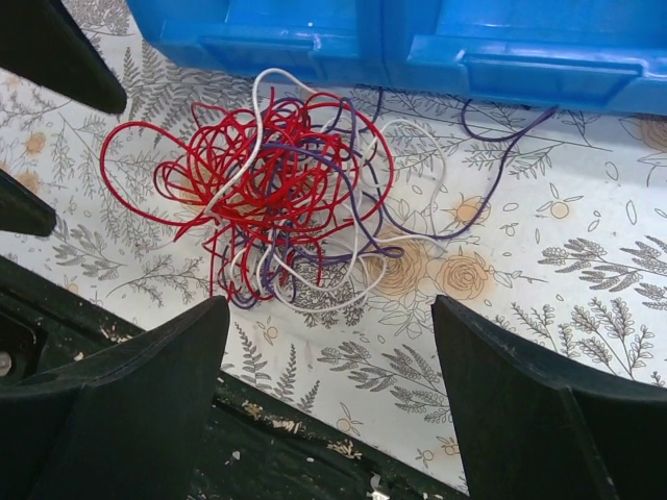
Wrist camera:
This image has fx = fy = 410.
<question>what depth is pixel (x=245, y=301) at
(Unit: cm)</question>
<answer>27.6 cm.</answer>
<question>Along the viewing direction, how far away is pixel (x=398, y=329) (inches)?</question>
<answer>9.7 in.</answer>
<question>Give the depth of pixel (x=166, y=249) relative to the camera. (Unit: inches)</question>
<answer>11.7 in.</answer>
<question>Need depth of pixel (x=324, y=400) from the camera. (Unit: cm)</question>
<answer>25.5 cm.</answer>
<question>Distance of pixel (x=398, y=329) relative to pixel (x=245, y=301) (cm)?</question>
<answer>10.4 cm.</answer>
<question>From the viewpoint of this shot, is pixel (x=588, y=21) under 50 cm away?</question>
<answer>Yes.</answer>
